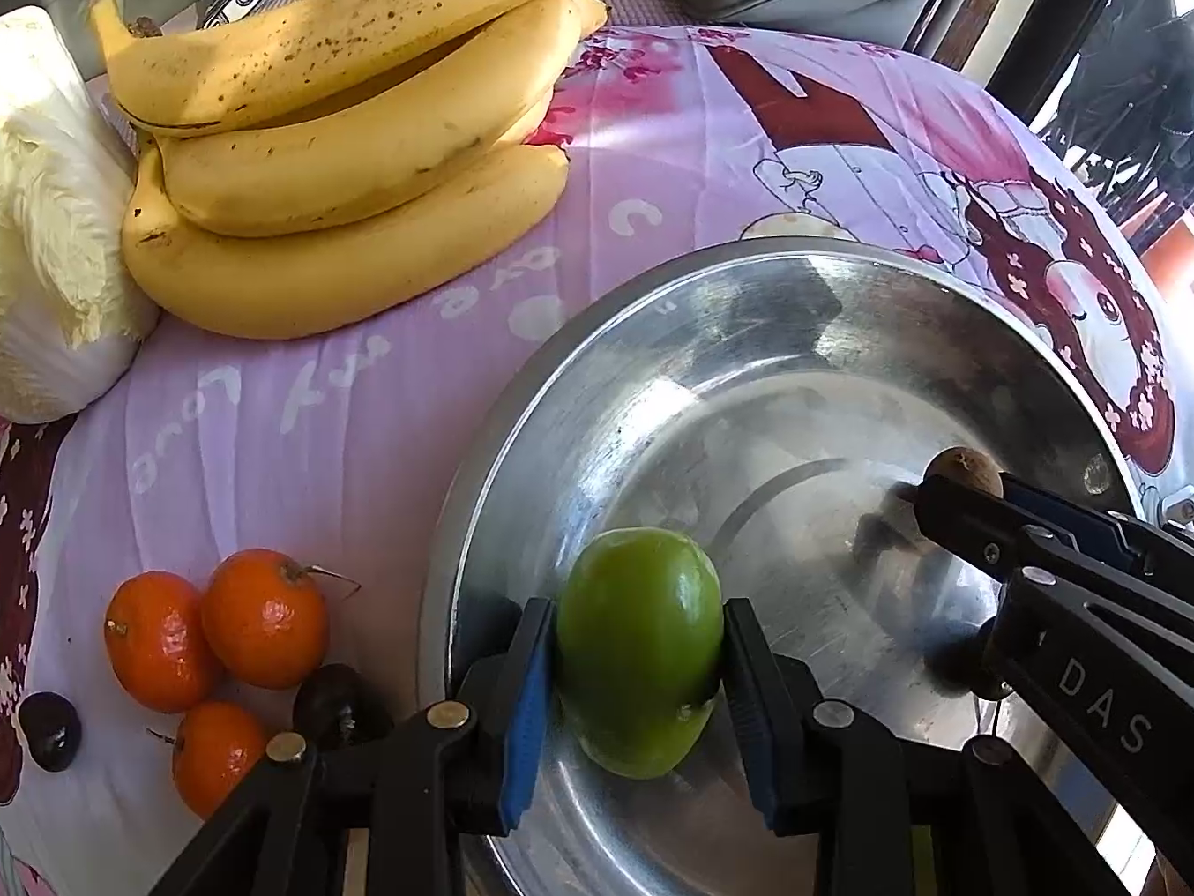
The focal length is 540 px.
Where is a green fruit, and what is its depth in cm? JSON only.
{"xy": [641, 645], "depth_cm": 9.8}
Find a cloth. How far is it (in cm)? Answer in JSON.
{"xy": [354, 416], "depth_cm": 15.0}
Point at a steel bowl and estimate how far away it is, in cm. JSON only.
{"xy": [601, 435], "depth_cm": 14.0}
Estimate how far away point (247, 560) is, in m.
0.109
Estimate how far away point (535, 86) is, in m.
0.145
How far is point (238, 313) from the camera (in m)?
0.137
